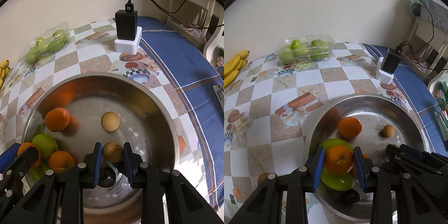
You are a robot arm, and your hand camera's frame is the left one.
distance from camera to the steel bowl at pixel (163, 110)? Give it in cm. approximately 11.9 cm
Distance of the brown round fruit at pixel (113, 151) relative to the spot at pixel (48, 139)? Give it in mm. approximately 93 mm
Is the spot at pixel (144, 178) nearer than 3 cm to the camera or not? no
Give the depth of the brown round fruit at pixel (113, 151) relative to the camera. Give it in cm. approximately 11.3 cm
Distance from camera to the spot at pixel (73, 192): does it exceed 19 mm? yes
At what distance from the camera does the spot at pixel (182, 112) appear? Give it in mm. approximately 145 mm
